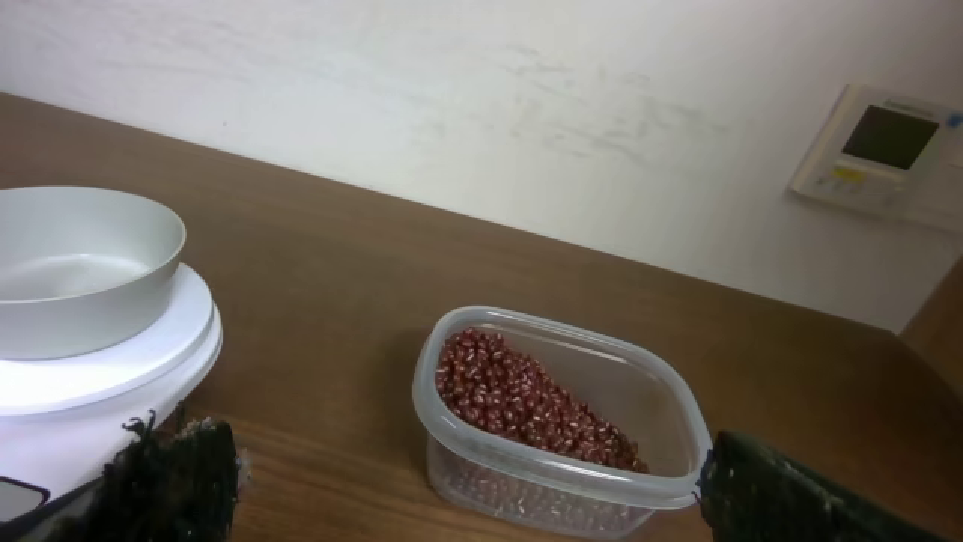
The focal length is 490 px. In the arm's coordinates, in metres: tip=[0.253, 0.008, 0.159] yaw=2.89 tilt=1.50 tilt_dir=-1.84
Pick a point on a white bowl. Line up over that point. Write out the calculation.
White bowl: at (92, 240)
Going straight down, the gripper lands: below the image
Error right in the image ~ -0.226 m
Error up in the image ~ 0.209 m
Image right, in the arm's axes = (cos(yaw), sin(yaw)) = (cos(2.89), sin(2.89)) = (-0.969, 0.249)
Image up, in the arm's axes = (-sin(yaw), cos(yaw)) = (-0.249, -0.969)
Move = error right * image right + error up * image up = -0.226 * (-0.969, 0.249) + 0.209 * (-0.249, -0.969) = (0.167, -0.259) m
Goal = tip + move = (0.253, 0.008) + (0.167, -0.259) = (0.420, -0.251) m
Length of the move = sqrt(0.167**2 + (-0.259)**2) = 0.308 m
Lined up before the move (within 0.02 m)? 0.308 >= 0.02, so no
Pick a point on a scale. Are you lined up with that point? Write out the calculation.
Scale: at (75, 396)
Going straight down, the gripper lands: below the image
Error right in the image ~ -0.170 m
Error up in the image ~ 0.109 m
Image right, in the arm's axes = (cos(yaw), sin(yaw)) = (cos(2.89), sin(2.89)) = (-0.969, 0.249)
Image up, in the arm's axes = (-sin(yaw), cos(yaw)) = (-0.249, -0.969)
Move = error right * image right + error up * image up = -0.170 * (-0.969, 0.249) + 0.109 * (-0.249, -0.969) = (0.138, -0.148) m
Goal = tip + move = (0.253, 0.008) + (0.138, -0.148) = (0.391, -0.140) m
Length of the move = sqrt(0.138**2 + (-0.148)**2) = 0.202 m
Lined up (within 0.02 m)? 0.202 >= 0.02, so no
